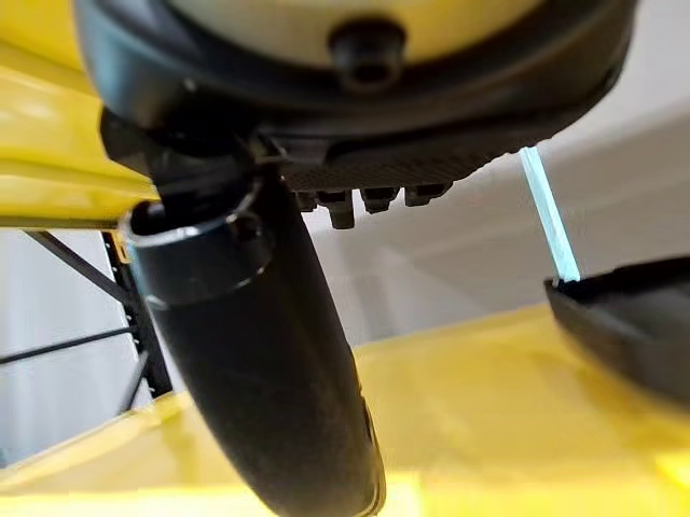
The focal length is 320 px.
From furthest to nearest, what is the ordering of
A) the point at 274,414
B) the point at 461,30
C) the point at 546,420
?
the point at 546,420 → the point at 274,414 → the point at 461,30

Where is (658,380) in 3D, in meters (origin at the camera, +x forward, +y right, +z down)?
(0.152, 0.148, 0.053)

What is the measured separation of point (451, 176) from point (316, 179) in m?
0.034

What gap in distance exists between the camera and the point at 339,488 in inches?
3.22

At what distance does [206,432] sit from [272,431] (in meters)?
0.218

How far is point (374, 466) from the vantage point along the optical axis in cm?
9.5

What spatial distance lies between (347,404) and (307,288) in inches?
1.19

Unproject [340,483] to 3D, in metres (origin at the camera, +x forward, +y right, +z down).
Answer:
(0.081, -0.001, 0.054)

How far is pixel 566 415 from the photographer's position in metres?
0.165

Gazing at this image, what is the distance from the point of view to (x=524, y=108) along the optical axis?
0.055m

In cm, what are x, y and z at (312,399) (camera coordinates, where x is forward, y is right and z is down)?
(6.9, -0.7, 2.8)

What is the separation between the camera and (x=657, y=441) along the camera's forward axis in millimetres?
124

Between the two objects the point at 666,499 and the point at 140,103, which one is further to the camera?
the point at 666,499

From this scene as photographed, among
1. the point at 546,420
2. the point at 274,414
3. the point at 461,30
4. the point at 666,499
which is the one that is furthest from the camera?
the point at 546,420

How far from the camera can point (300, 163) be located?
6.5 centimetres

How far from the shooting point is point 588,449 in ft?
0.441

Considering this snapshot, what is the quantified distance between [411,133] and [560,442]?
0.160 metres

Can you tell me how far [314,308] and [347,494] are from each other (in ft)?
0.175

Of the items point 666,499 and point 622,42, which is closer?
point 622,42

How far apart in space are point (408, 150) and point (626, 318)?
0.938 ft

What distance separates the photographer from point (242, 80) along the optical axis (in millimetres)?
51

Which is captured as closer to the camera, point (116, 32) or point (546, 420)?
point (116, 32)

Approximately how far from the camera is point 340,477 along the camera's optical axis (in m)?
0.081
